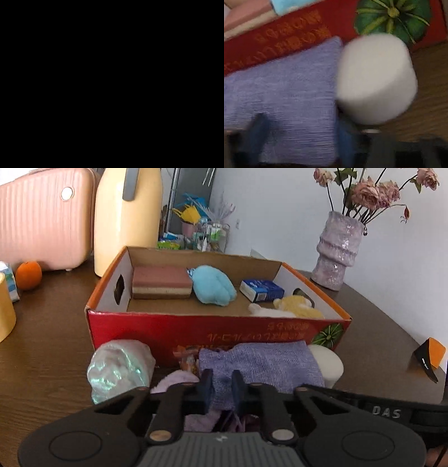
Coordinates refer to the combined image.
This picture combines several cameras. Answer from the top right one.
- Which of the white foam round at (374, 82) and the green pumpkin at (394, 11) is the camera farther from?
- The green pumpkin
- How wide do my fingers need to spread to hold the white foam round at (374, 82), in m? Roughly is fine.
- 0.05 meters
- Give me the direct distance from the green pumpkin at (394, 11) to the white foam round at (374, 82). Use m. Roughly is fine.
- 0.06 meters
